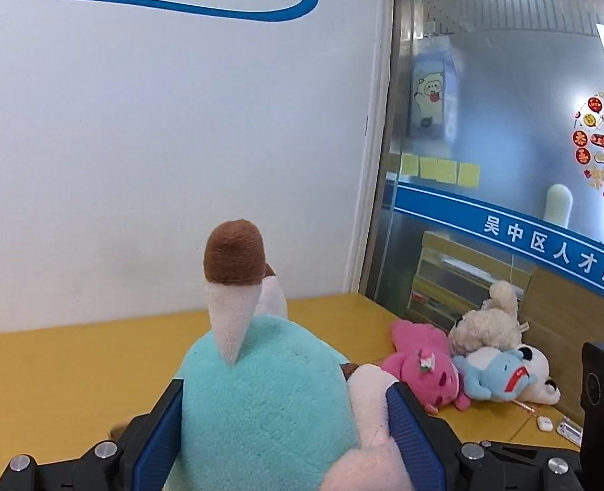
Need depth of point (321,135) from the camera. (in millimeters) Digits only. 965
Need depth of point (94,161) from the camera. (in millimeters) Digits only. 652
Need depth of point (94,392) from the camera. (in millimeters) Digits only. 485
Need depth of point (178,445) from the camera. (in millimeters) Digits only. 82
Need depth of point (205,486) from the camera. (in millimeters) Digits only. 73
